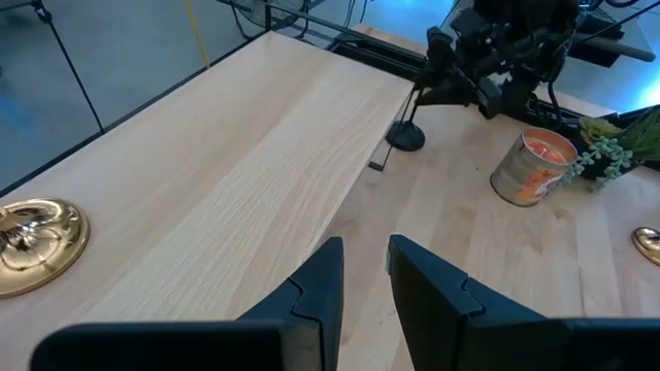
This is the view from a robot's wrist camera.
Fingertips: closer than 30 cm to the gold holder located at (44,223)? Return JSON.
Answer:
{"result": true}
